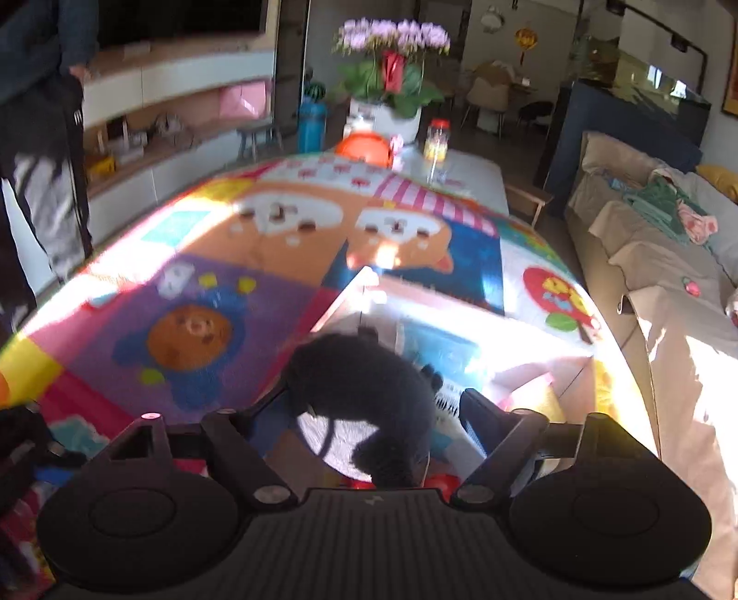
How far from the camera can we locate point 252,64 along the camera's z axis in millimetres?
1721

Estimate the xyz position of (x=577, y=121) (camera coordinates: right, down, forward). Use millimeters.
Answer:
(1172, -1091, 1507)

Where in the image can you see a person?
[32, 138]

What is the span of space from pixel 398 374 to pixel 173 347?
0.756ft

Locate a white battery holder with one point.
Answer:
(444,399)

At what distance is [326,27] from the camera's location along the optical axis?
2264 millimetres

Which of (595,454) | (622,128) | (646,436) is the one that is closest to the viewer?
(595,454)

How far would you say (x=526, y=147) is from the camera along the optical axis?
3053mm

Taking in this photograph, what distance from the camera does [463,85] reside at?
3365 mm

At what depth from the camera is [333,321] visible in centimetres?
22.4

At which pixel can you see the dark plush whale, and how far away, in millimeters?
(370, 391), 133 millimeters

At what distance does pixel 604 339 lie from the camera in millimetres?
345

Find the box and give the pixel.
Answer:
(351, 296)

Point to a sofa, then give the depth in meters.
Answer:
(645, 240), 0.864 meters

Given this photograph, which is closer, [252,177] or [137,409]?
[137,409]

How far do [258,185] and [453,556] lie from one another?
53.7cm

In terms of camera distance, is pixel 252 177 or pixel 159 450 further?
pixel 252 177

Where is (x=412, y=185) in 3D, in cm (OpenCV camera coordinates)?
(6.4, -21.2, 55.2)

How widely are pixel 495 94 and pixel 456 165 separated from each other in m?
2.701

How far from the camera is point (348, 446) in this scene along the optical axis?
12.4cm

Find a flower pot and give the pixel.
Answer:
(392, 107)

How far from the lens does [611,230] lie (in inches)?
42.37

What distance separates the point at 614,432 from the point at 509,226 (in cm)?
54.4
